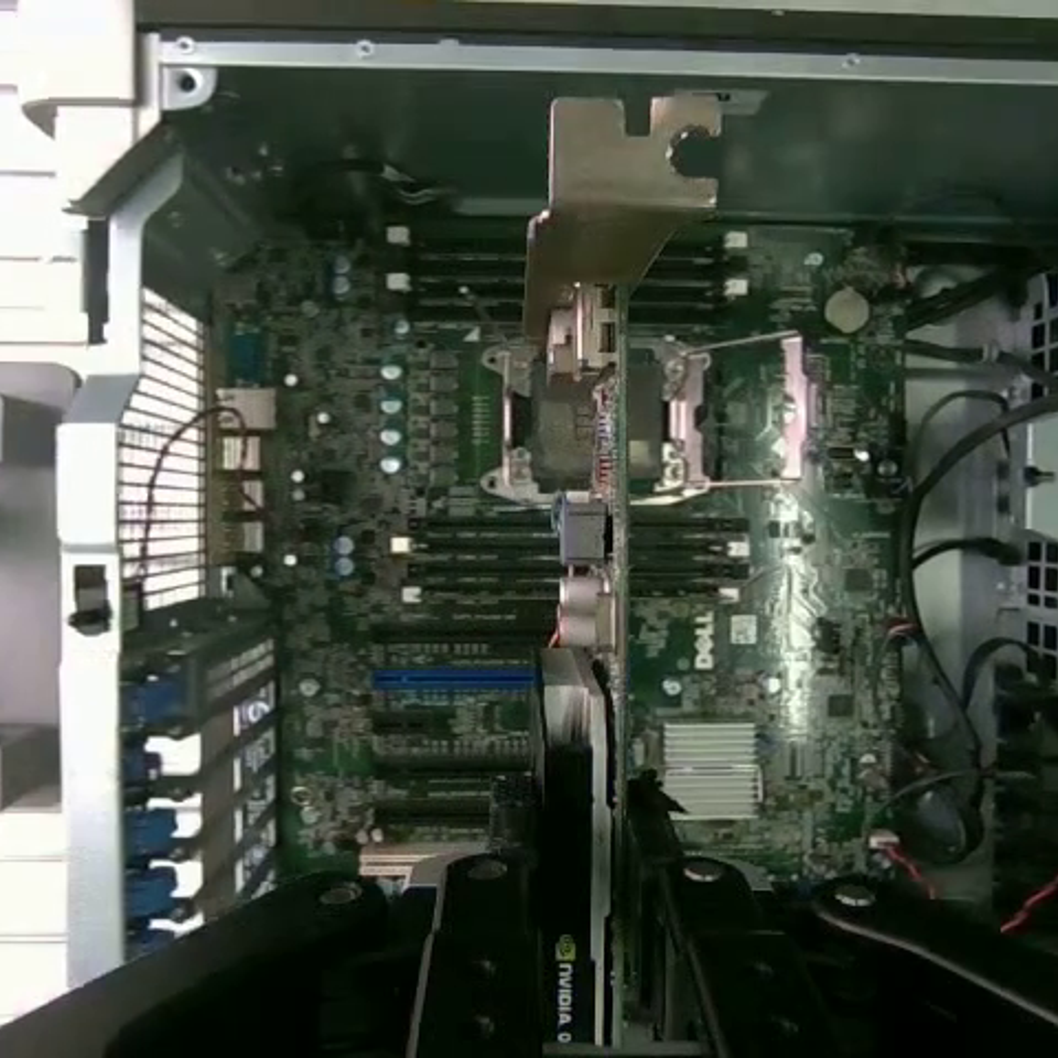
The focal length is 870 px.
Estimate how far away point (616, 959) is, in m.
0.132
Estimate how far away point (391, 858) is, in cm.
38.3
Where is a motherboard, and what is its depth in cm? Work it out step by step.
Location: (406, 479)
Edges: (223, 549), (891, 549)
Span in pixels = 891 - 223 = 668 px
Actual span ≈ 30.0 cm
Distance = focal length × actual span / span in pixels = 870 × 30.0 / 668 = 39.1 cm
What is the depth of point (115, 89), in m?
0.237
